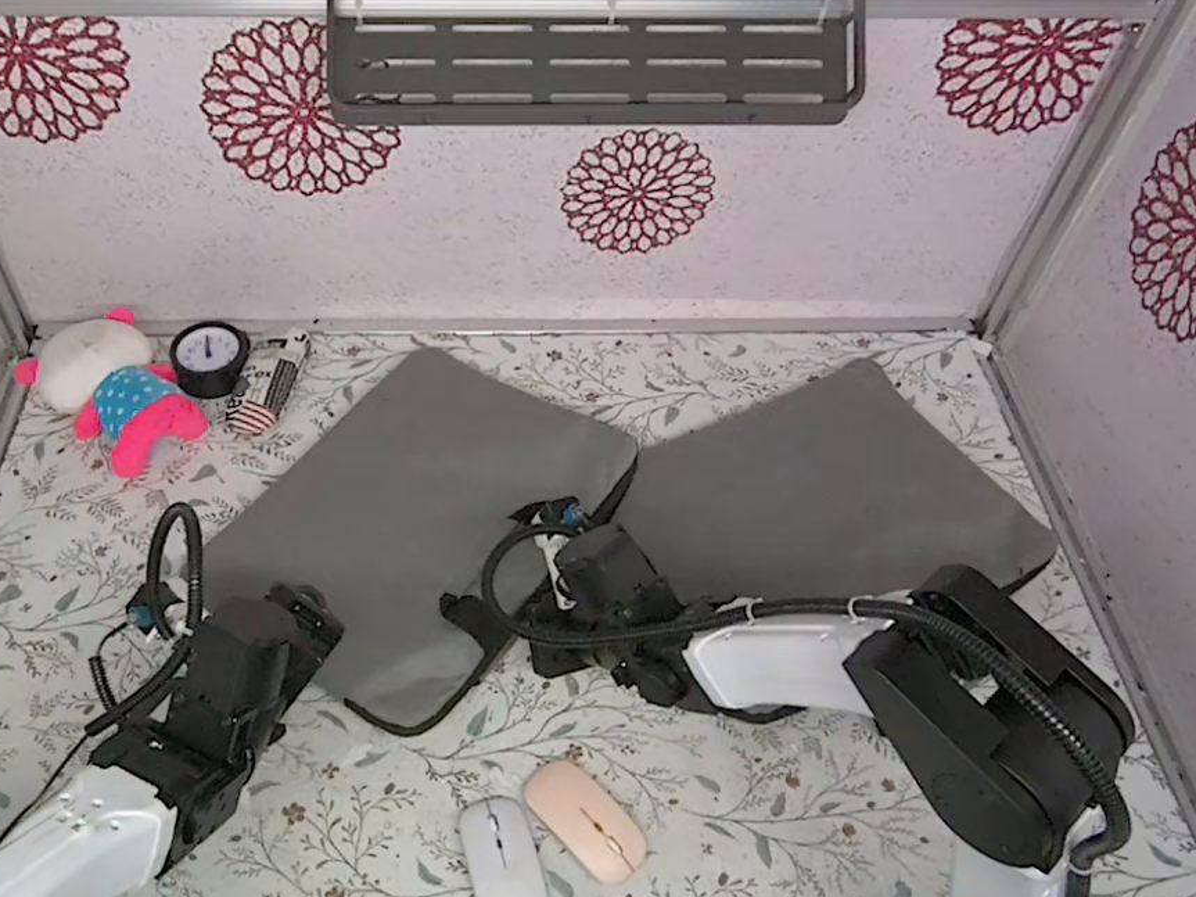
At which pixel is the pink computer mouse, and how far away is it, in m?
(579, 814), 0.850 m
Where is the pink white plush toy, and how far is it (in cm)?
(103, 370), 110.1 cm
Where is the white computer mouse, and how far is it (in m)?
(505, 858), 0.827 m
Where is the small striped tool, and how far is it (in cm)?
(255, 413), 111.4 cm
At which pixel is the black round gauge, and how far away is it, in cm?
(209, 355), 117.7 cm
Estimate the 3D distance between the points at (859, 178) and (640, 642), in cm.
64.9
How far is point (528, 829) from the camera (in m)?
0.85
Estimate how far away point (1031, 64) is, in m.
1.03
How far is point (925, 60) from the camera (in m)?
1.03
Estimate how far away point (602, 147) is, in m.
1.10
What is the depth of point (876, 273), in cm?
124.0
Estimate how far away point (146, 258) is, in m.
1.20
